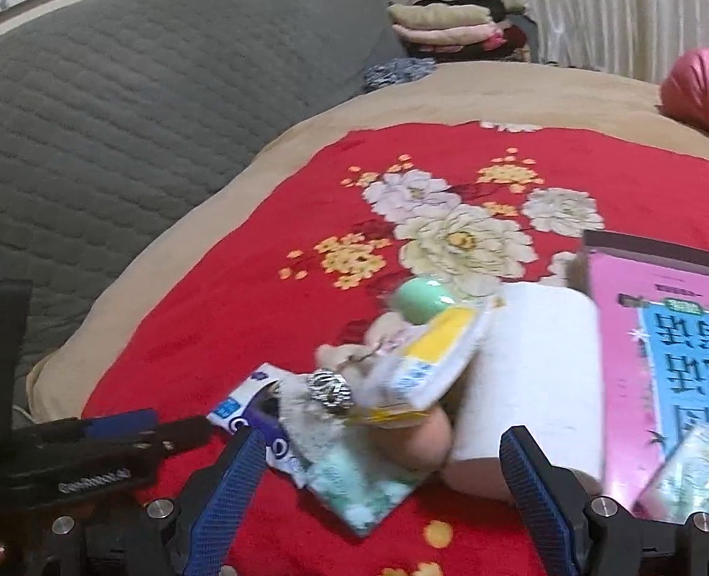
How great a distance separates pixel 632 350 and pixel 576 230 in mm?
197

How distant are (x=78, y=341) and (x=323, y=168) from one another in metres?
0.503

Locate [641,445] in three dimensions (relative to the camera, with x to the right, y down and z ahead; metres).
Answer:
(0.196, 0.103, 0.183)

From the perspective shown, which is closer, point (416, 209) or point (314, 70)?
point (416, 209)

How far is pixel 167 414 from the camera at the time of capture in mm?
301

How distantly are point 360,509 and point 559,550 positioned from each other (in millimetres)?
157

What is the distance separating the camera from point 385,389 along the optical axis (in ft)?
0.577

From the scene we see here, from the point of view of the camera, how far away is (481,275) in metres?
0.360

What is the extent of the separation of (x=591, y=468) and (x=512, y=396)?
0.189ft

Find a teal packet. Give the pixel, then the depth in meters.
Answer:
(359,483), 0.196 meters

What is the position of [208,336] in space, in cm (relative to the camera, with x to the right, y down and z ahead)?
(-15.3, 4.8, 36.9)

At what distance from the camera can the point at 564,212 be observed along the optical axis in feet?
1.385

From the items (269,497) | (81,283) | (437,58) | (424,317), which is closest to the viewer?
(269,497)

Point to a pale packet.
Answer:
(697, 474)

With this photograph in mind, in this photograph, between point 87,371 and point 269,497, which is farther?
point 87,371

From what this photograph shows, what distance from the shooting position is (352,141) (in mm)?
713

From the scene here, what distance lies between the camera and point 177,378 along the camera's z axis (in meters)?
0.333

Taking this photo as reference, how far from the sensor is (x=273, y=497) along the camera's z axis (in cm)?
22.8

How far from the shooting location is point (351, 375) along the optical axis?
0.227 meters

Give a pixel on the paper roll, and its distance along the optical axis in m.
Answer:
(539, 377), 0.178 m
